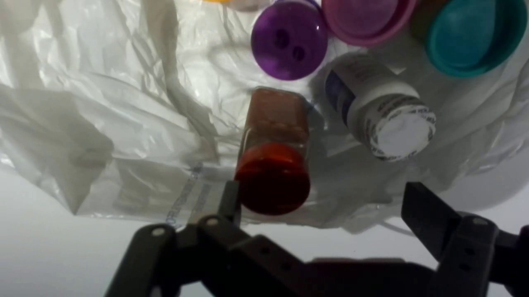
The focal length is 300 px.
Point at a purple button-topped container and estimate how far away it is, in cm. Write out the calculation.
Location: (289, 41)
Edges: (251, 40), (327, 40)
Size in the image = 327 - 251 = 76 px
True size ≈ 4.5 cm
Distance from the camera = focal length · true size / size in the image = 300 · 4.5 / 76 = 17.8 cm
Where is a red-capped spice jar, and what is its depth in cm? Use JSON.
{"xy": [275, 140], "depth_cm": 17.8}
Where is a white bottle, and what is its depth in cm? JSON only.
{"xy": [384, 111], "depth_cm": 16.8}
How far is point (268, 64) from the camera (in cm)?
18.4
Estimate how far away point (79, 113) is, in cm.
19.8
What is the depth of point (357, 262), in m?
0.096
